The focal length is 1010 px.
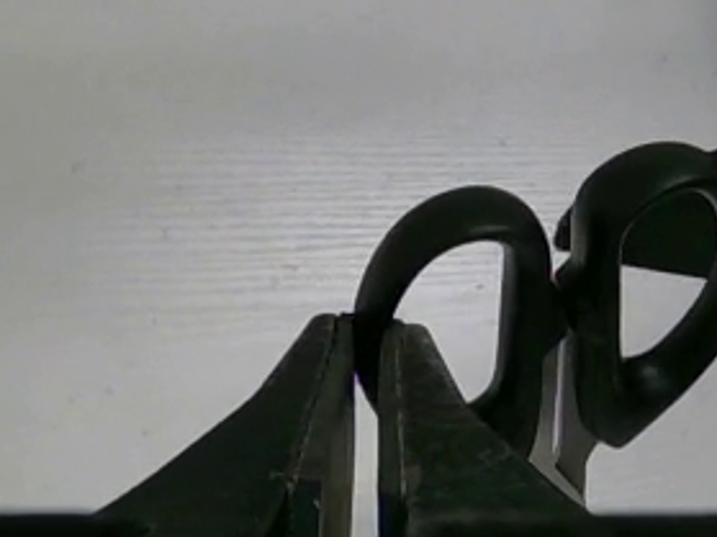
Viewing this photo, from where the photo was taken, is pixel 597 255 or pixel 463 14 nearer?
pixel 597 255

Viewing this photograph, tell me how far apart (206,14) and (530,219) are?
0.980ft

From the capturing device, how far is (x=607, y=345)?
0.500 ft

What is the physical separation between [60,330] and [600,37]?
10.38 inches

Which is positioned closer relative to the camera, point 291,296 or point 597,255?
point 597,255

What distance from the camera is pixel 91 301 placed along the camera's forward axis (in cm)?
37.3

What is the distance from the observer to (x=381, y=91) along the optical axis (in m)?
0.42

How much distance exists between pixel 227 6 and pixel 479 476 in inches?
13.92

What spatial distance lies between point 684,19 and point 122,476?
0.32 m

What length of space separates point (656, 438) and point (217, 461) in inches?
13.71

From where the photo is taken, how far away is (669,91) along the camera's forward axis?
1.475ft

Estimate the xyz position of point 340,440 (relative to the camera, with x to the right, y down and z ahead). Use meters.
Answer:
(-0.002, 0.019, 0.111)

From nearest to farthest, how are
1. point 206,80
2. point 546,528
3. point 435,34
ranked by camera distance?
1. point 546,528
2. point 206,80
3. point 435,34

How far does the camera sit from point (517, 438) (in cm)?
15.6

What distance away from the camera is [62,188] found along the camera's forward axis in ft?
1.25

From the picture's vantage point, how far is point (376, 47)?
422mm

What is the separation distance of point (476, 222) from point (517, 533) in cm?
10.3

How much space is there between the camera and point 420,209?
5.42 inches

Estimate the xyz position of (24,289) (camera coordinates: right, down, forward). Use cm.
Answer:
(-12.0, 0.7, 36.9)

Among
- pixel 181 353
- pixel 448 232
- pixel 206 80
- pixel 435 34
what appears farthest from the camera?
pixel 435 34

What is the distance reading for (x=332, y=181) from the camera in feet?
1.33

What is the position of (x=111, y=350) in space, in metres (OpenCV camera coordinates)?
(-0.089, 0.029, 0.371)
